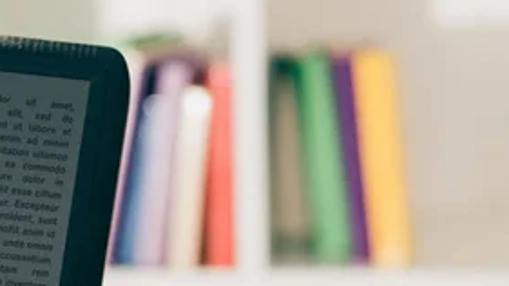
From where this photo was taken, how far away is the book @ (381,158) (m)?
1.85 m
The surface at (185,187) closer than 3 m to the lens?
Yes
What's the range from the camera to the green book @ (323,160) (m)?
1.86 m
What's the distance to the purple book @ (350,152) from the camera position (m)?
1.85 m
Could you figure out which of the surface at (76,71) and the surface at (288,66) is farther away?
The surface at (288,66)
What's the distance from my viewpoint to the white shelf @ (200,279) (m)?
1.87 m
Tell me how far into the scene the surface at (379,31) sits, measured from the camera. Use m.
2.03 m
